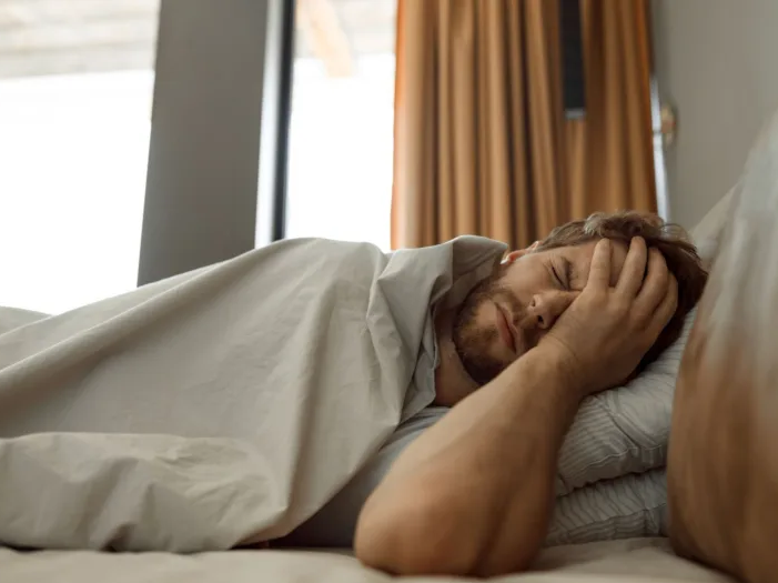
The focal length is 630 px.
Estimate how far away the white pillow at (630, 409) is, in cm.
71.0
